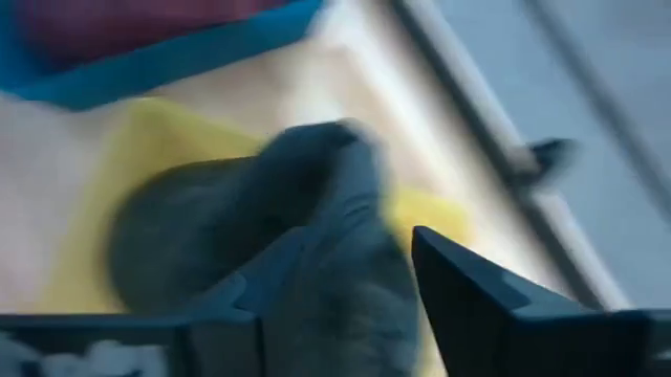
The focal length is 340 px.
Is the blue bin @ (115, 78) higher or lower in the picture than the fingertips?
higher

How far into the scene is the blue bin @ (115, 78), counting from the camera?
25.9 centimetres

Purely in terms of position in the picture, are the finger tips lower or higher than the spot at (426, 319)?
higher

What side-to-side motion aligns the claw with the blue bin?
left: 17.7 centimetres

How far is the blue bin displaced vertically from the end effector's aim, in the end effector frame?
up: 4.4 centimetres

